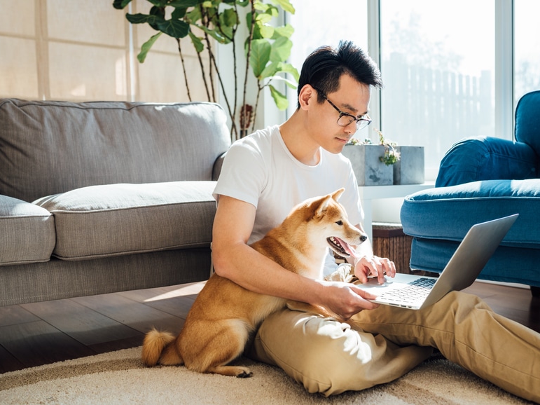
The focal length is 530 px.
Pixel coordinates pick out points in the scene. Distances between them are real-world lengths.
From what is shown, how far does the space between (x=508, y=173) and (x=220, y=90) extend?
277 centimetres

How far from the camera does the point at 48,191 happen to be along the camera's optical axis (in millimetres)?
2180

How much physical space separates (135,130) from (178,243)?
776 millimetres

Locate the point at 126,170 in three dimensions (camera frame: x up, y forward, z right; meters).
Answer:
(0.14, 2.34, -0.63)

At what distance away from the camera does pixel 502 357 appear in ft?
3.99

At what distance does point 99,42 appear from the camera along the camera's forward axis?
3948 mm

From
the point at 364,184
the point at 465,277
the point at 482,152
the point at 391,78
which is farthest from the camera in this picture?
the point at 391,78

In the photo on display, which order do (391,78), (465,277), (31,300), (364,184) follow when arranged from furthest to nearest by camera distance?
(391,78)
(364,184)
(31,300)
(465,277)

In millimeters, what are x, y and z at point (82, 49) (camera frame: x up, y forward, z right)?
(1116, 3887, -1364)

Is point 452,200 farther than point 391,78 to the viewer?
No

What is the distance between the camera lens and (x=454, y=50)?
3315 millimetres

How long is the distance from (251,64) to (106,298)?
187 centimetres

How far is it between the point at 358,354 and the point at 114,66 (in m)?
3.39

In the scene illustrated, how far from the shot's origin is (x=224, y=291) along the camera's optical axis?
1.42 m

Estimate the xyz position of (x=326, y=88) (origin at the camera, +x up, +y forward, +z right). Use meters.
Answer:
(0.32, 1.50, 0.16)

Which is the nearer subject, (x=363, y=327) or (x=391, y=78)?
(x=363, y=327)

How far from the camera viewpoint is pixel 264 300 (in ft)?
4.70

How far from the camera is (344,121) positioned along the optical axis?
4.90ft

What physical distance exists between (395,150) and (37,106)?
181 cm

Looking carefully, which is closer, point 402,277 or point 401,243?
point 402,277

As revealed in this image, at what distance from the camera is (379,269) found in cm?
146

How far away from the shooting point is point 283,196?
5.18 ft

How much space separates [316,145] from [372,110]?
7.62 feet
